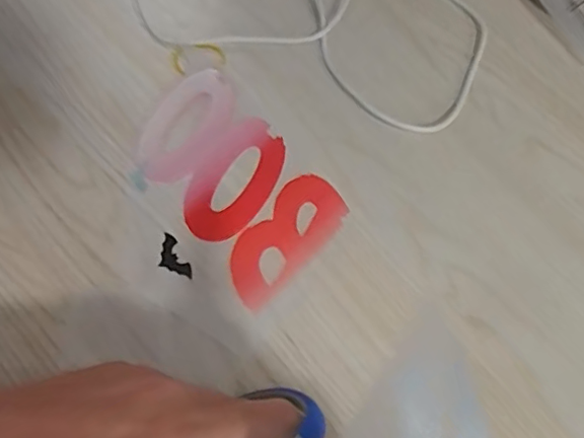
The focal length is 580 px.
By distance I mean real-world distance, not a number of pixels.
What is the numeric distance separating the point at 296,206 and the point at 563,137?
17.8 cm

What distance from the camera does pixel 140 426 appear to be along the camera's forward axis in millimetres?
195

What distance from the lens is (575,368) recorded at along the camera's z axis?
0.980 feet

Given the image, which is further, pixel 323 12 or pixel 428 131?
pixel 323 12

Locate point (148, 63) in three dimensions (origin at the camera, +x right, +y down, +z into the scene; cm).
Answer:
(-9.1, -9.9, 37.5)

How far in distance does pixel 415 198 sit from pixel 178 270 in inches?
5.52

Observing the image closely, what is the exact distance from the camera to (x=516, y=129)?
0.37 metres

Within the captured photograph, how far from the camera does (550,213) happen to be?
1.109 feet

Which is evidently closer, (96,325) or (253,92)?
(96,325)

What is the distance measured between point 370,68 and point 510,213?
0.13 m

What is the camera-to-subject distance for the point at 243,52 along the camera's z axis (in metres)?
0.38

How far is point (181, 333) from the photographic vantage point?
0.31m

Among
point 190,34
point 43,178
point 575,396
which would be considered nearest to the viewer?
point 575,396

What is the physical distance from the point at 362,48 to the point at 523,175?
133mm

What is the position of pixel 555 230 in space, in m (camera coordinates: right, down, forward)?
(0.153, 0.007, 0.333)

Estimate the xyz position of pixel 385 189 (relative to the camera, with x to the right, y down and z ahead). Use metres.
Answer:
(0.055, -0.018, 0.341)

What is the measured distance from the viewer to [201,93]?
1.206ft

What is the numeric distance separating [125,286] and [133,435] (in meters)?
0.14

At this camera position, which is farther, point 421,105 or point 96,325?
point 421,105

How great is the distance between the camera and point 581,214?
1.111 feet

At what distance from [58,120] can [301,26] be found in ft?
0.57

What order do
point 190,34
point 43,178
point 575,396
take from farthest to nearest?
point 190,34 > point 43,178 > point 575,396

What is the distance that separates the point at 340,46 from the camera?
385 millimetres
